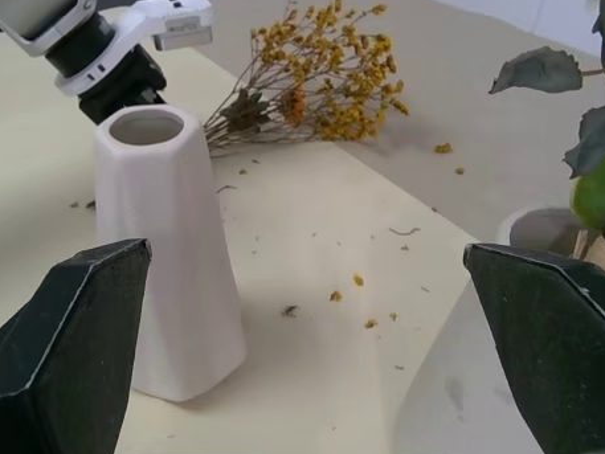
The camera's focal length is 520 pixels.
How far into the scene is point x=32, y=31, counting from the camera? approximately 29.4 cm
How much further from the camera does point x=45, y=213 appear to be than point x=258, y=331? approximately 6.9 cm
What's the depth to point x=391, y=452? approximately 26.2 cm
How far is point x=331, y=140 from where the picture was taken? approximately 48.3 cm
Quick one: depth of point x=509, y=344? approximately 9.2 cm
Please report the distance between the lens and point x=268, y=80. approximately 49.0 cm
